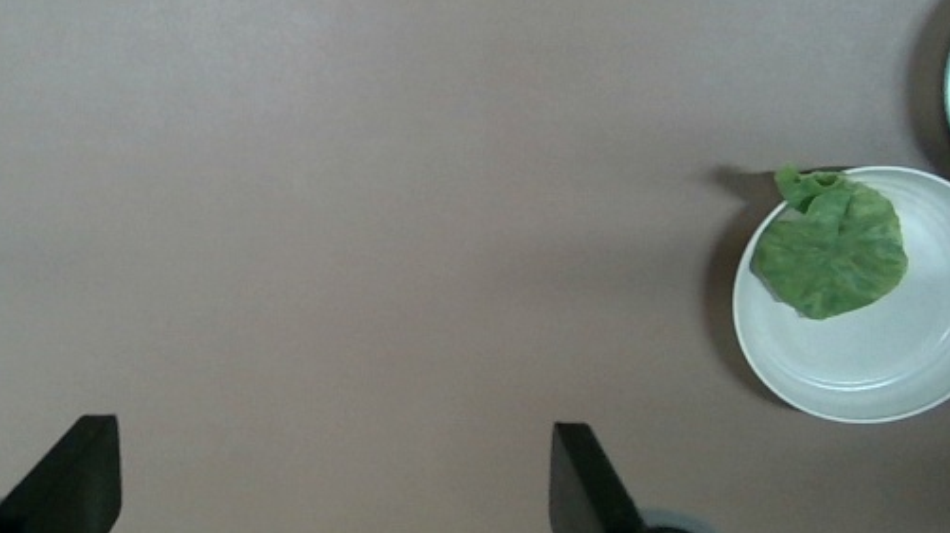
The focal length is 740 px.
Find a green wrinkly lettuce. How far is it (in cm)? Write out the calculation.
Location: (827, 257)
Edge pixels: (767, 229), (905, 268)
Span in pixels = sqrt((905 - 767)**2 + (268 - 229)**2) = 143 px
Actual span ~ 10.6 cm
Depth = focal length * actual span / span in pixels = 740 * 10.6 / 143 = 54.9 cm
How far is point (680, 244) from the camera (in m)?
0.569
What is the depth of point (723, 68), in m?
0.548
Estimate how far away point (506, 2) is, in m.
0.555
